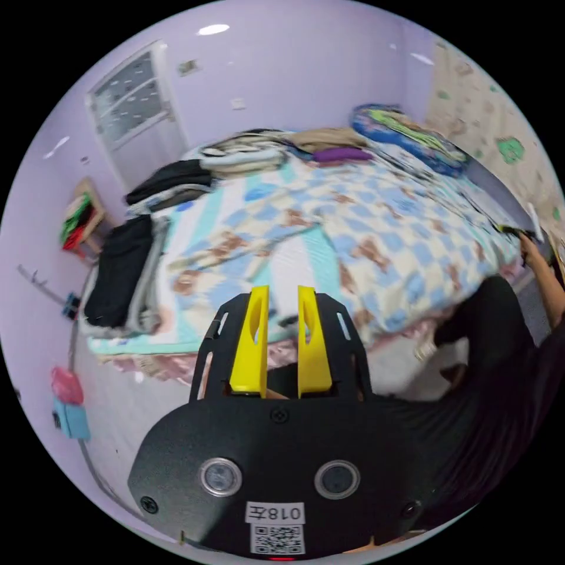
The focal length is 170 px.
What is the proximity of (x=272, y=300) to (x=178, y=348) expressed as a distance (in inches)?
9.28

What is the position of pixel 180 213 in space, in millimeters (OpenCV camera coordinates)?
(-407, -287, 535)

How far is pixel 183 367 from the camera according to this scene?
0.324 m

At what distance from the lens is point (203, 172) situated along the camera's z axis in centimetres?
57.7

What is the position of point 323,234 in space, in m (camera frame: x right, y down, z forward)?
(0.105, -0.140, 0.417)

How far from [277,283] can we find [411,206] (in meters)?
0.618

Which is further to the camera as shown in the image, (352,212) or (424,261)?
(352,212)

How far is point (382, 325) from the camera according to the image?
32.1cm

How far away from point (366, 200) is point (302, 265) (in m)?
0.390

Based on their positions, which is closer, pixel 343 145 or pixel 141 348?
pixel 141 348

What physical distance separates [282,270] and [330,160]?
665 millimetres

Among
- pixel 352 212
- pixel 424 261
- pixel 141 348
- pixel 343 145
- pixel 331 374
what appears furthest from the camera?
pixel 343 145

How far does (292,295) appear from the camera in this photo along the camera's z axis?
340 millimetres

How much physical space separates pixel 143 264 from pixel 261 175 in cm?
61.8

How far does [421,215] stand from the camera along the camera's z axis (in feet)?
1.516

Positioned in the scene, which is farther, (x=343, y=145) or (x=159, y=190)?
(x=343, y=145)

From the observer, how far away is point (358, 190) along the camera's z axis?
1.784 ft

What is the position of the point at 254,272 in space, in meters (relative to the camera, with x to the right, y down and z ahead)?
(-0.066, -0.033, 0.364)

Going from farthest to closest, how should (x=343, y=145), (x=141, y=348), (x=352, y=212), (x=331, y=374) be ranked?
(x=343, y=145), (x=352, y=212), (x=141, y=348), (x=331, y=374)

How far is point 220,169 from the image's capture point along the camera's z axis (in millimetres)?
604

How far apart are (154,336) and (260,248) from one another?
1.105 ft

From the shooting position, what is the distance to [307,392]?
0.061 m

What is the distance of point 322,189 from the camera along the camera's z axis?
0.550 m
